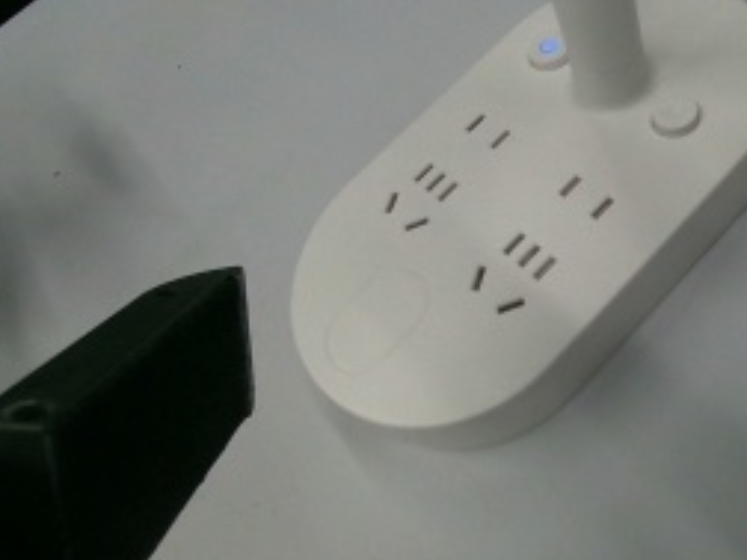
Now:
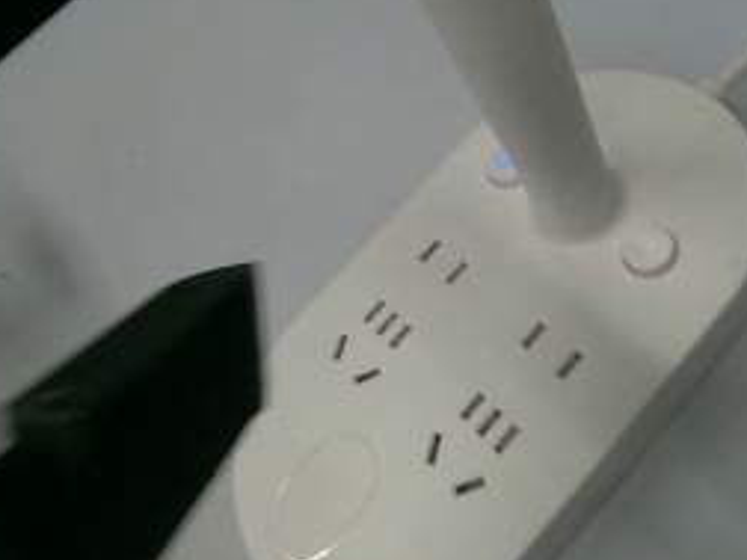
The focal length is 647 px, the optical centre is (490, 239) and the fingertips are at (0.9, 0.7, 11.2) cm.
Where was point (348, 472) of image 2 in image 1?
[399, 300]
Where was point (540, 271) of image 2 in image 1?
[577, 134]
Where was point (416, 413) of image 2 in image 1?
[462, 251]
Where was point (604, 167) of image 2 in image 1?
[642, 49]
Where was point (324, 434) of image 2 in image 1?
[376, 271]
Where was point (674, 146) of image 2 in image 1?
[702, 34]
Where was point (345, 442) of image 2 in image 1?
[396, 277]
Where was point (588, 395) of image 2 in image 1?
[618, 230]
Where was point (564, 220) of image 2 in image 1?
[602, 87]
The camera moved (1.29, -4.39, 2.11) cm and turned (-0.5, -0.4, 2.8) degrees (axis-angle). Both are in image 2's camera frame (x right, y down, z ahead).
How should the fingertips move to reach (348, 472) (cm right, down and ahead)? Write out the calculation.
Same point in image 1: (399, 300)
Lens distortion: small
With the camera's turn undone = (399, 300) rotated by (0.5, 0.4, -2.8) degrees = (407, 299)
Shift in y = 299 - 472 = -173 px
Pixels from centre = 299 - 239 = 60 px
Depth = (focal length * move down - pixels from centre * move ahead) / shift = (647 * (-4.39) - 60 * 2.11) / (-173) = (-2840.33 - 126.6) / (-173) = -2966.93 / (-173) = 17.1 cm
Right of the camera = (x - centre x) * depth / focal length = (348 - 490) * 17.1 / 647 = -3.8 cm
Down from the camera = (y - centre y) * depth / focal length = (472 - 239) * 17.1 / 647 = 6.2 cm
From the fingertips = (right, down, depth) - fingertips = (-3.8, 6.2, 17.1) - (0.9, 0.7, 11.2) = (-4.7, 5.5, 5.9) cm
Is that point where the fingertips would close? no
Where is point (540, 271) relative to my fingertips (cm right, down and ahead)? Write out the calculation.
Same point in image 1: (577, 134)
Lens distortion: small
With the camera's turn undone = (577, 134) rotated by (0.5, 0.4, -2.8) degrees = (576, 124)
Shift in y = 124 - 271 = -147 px
Pixels from centre = 124 - 239 = -115 px
Depth = (focal length * move down - pixels from centre * move ahead) / shift = (647 * (-4.39) - (-115) * 2.11) / (-147) = (-2840.33 - (-242.65)) / (-147) = -2597.68 / (-147) = 17.7 cm
Right of the camera = (x - centre x) * depth / focal length = (540 - 490) * 17.7 / 647 = 1.4 cm
Down from the camera = (y - centre y) * depth / focal length = (271 - 239) * 17.7 / 647 = 0.9 cm
From the fingertips = (right, down, depth) - fingertips = (1.4, 0.9, 17.7) - (0.9, 0.7, 11.2) = (0.5, 0.2, 6.5) cm
Is that point where the fingertips would close? no
